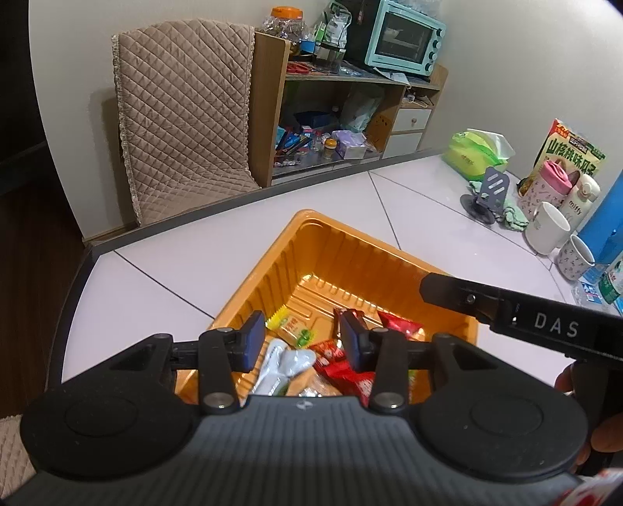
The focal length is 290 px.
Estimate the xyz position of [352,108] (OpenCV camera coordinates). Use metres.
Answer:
(0.216, -0.630, 1.206)

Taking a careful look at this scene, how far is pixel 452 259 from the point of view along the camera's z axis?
402 mm

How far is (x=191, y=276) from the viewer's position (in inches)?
12.06

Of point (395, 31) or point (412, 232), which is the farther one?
point (395, 31)

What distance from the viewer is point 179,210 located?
0.87 metres

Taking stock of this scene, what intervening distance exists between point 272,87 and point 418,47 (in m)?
0.78

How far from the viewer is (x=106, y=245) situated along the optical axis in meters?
0.31

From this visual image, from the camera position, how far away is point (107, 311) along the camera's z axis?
9.98 inches

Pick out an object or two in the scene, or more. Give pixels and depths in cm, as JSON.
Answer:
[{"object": "quilted chair", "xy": [182, 113], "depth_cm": 77.1}, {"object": "green tissue pack", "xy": [474, 152], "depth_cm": 55.8}, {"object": "oven", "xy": [405, 37], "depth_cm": 94.9}, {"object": "black bar", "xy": [525, 315], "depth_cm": 10.1}, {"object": "pink bottle", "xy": [543, 187], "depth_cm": 48.0}, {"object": "phone stand", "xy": [486, 194], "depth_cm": 46.5}]

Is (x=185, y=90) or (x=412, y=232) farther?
(x=185, y=90)

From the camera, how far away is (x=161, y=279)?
0.30 meters

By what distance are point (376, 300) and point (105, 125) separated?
3.605 ft

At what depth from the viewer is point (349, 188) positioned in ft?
1.55

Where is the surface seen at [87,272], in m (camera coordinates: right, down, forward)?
(-0.261, 0.032, 0.277)

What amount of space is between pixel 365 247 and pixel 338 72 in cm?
80.8

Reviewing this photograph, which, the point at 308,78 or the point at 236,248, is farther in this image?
the point at 308,78

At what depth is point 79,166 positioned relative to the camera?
2.823 ft

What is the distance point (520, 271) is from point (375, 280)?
0.33 m
